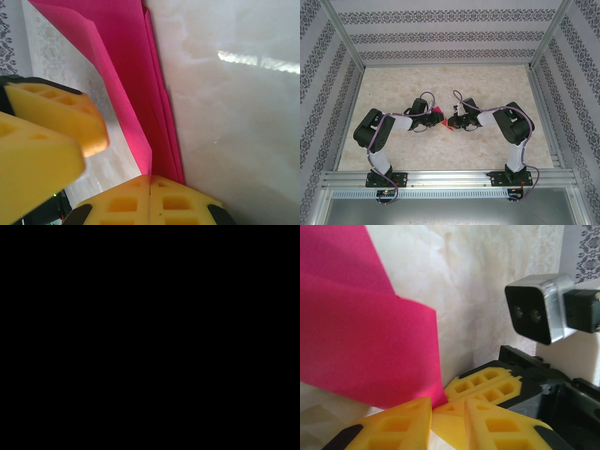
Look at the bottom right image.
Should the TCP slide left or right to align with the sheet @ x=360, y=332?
Left
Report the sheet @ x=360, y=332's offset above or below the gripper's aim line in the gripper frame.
4.0 centimetres up
